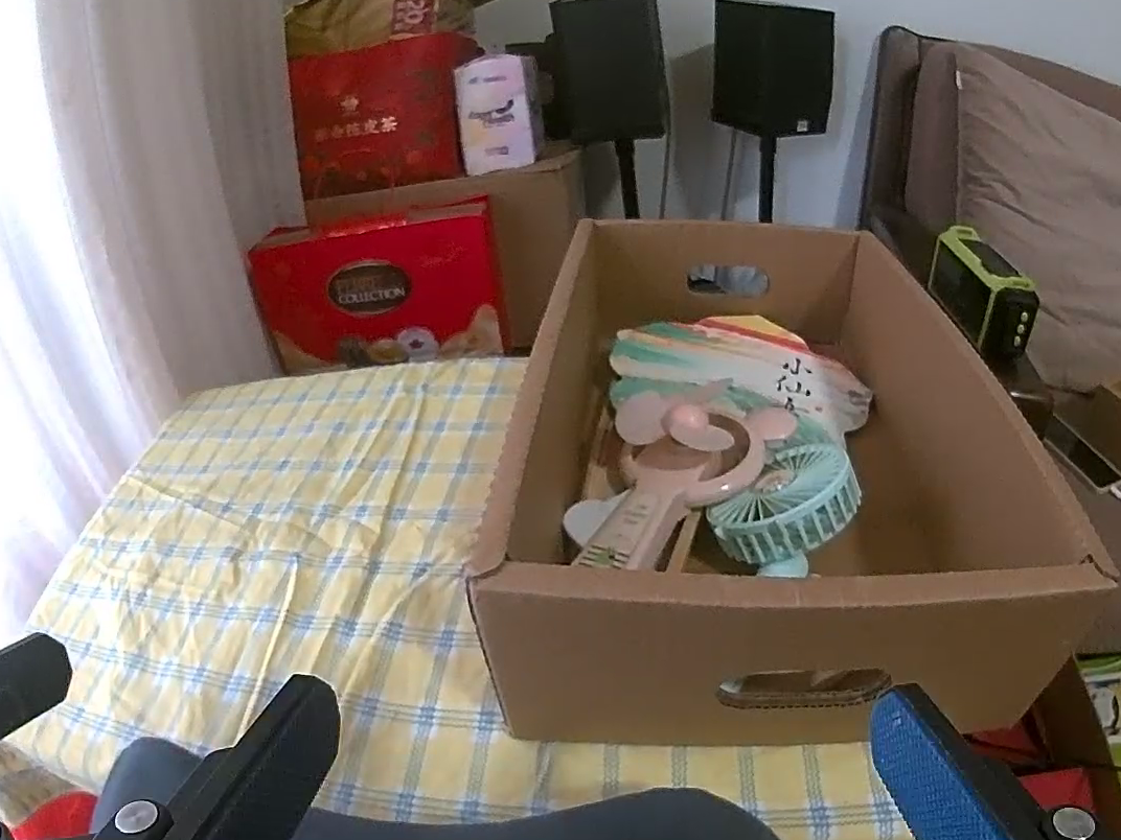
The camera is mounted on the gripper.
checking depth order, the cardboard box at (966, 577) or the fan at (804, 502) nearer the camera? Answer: the cardboard box
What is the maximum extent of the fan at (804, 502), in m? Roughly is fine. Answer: 0.07 m
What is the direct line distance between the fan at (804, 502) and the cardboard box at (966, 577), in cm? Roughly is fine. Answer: 11 cm
